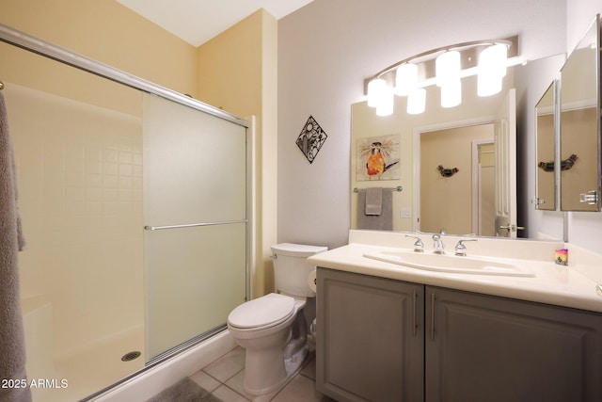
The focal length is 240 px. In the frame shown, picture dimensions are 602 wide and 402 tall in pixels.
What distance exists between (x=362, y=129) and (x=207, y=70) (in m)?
1.81

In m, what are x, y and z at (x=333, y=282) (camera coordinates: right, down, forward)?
(0.16, 0.41, 1.23)

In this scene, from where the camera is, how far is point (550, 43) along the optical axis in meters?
1.20

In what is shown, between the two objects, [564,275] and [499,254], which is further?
[499,254]

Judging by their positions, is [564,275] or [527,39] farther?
[527,39]

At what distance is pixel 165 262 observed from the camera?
1559 mm

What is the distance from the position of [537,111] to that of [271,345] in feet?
6.17

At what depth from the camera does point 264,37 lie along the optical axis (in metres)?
2.06

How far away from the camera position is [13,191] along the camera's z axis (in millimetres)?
862

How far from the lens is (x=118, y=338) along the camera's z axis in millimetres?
1893

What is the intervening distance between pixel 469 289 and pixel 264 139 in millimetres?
1717

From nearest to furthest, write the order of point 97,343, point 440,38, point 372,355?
point 372,355 < point 440,38 < point 97,343

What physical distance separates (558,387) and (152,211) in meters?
1.95

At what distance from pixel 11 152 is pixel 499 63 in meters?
2.20

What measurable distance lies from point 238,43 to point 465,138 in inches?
80.2

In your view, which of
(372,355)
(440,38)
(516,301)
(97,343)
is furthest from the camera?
(97,343)

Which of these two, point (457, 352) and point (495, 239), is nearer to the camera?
point (457, 352)

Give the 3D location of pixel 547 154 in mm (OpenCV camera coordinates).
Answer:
(1169, -218, 1145)

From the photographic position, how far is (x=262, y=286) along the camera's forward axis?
2.07 m

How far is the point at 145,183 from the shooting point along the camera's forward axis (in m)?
1.45

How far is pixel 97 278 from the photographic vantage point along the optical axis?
6.01 feet

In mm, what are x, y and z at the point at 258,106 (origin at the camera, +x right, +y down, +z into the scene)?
(-366, -803, 2064)

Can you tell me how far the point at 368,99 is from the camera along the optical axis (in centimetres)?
166
